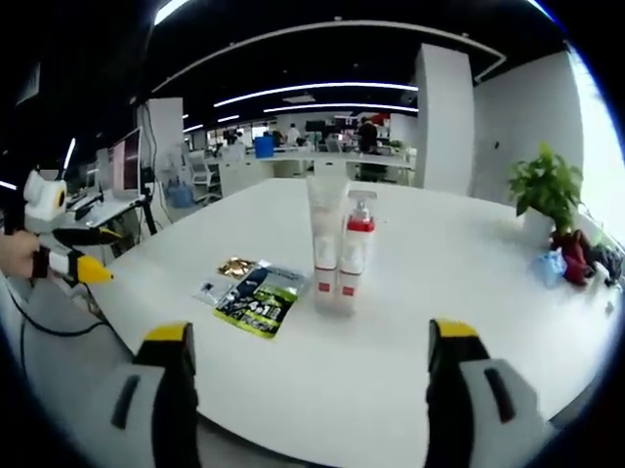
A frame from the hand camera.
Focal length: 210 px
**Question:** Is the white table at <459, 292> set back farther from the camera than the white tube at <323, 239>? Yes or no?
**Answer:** Yes.

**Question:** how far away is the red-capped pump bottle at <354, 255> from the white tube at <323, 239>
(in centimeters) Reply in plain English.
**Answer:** In the real scene, the white tube at <323, 239> and the red-capped pump bottle at <354, 255> are separated by 4.2 cm, point to point.

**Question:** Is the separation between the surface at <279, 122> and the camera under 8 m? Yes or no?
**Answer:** Yes.

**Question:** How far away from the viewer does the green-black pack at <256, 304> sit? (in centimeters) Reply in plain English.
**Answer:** The green-black pack at <256, 304> is at a depth of 30.1 cm.

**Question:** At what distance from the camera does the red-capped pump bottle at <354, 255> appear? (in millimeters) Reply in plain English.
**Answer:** Measured from the camera, the red-capped pump bottle at <354, 255> is 239 mm away.

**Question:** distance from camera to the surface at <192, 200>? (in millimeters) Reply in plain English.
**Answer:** In this image, the depth of the surface at <192, 200> is roughly 3220 mm.

